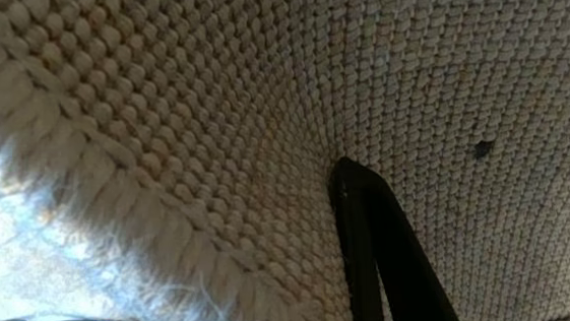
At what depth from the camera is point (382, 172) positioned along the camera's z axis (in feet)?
0.462

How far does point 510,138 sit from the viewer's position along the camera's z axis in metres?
0.147

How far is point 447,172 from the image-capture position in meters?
0.147

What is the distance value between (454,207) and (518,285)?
0.122 ft

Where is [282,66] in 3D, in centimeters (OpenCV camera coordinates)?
(-0.1, -1.6, 11.5)

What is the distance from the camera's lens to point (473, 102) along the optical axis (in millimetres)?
139

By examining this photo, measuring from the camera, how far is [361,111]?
13.1 cm

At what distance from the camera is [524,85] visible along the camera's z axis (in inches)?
5.47

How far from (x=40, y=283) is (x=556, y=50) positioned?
0.866 metres

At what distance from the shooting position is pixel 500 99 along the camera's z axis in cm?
14.0

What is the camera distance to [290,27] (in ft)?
0.377

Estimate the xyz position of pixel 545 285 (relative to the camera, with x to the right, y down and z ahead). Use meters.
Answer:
(0.068, 0.033, 0.176)

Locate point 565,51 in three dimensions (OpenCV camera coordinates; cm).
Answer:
(5.4, -2.1, 13.5)

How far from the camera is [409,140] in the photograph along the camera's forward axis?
13.9cm
